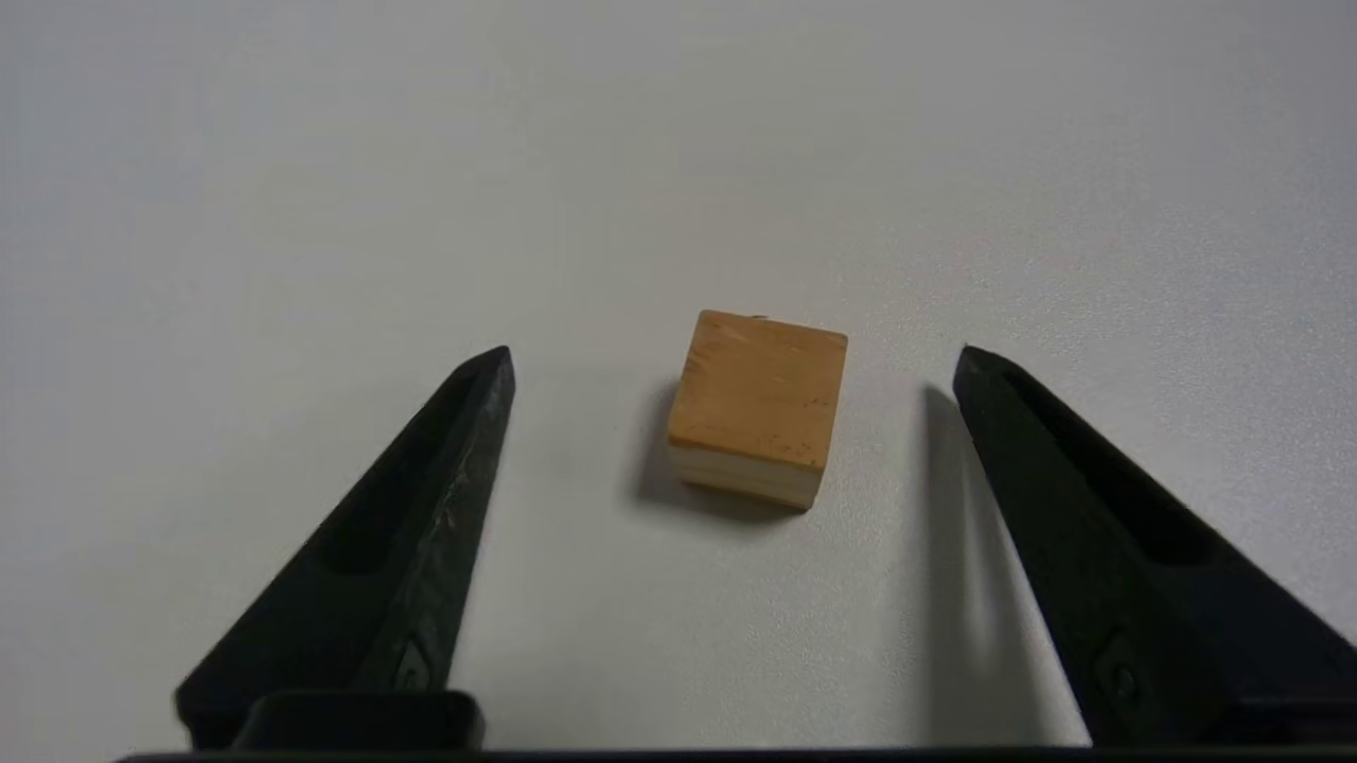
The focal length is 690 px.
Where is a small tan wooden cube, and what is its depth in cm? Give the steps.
Position in the image: (758, 403)
Edge pixels: (675, 389), (834, 424)
Apparent span = sqrt((834 - 675)^2 + (424 - 389)^2) = 163 px
True span ≈ 2.6 cm
Distance from the camera = focal length * true span / apparent span = 690 * 2.6 / 163 = 11.0 cm
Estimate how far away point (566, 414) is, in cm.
14.1
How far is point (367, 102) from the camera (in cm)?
17.8
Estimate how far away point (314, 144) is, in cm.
17.2
